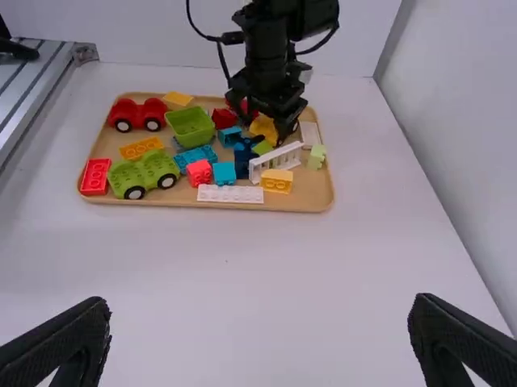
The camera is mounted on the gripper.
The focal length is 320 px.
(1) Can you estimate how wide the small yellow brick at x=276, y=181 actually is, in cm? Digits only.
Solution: 5
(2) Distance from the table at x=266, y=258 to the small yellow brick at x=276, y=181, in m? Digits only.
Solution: 0.12
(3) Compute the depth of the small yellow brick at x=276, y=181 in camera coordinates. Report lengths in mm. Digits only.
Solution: 475
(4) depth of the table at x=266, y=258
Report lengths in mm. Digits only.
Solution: 417
